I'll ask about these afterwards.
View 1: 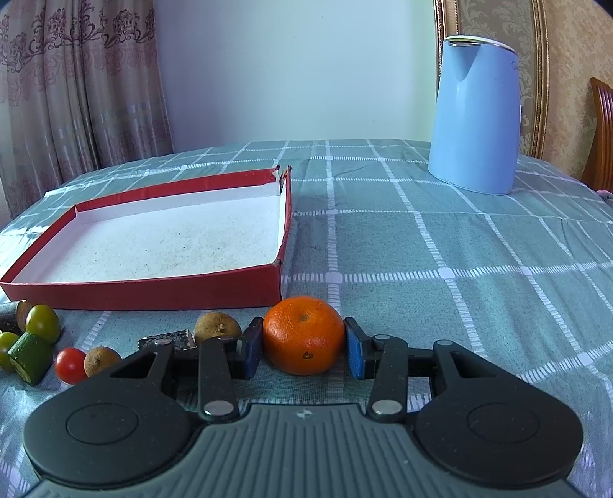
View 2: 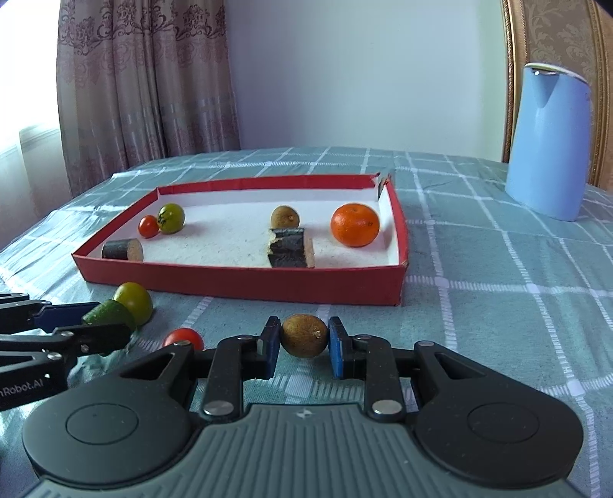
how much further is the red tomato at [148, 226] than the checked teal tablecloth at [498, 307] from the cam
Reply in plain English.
From the camera, the red tomato at [148, 226] is more distant than the checked teal tablecloth at [498, 307] by 12.4 centimetres.

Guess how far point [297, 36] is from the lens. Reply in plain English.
The camera sees point [297, 36] at a depth of 97.2 centimetres.

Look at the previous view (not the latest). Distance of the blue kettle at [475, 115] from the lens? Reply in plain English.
The estimated depth of the blue kettle at [475, 115] from the camera is 31.0 centimetres.

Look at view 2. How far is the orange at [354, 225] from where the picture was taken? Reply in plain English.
The camera sees the orange at [354, 225] at a depth of 25.2 centimetres.

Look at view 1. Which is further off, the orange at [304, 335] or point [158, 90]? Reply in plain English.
Between the orange at [304, 335] and point [158, 90], the one lying at greater depth is point [158, 90].

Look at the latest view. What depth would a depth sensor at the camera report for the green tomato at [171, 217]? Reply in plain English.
In camera coordinates, the green tomato at [171, 217] has a depth of 30.3 centimetres.

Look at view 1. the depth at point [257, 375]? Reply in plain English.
From where the picture was taken, point [257, 375] is about 14.9 centimetres away.

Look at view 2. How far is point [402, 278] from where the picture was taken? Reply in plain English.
Point [402, 278] appears at a camera distance of 18.4 centimetres.

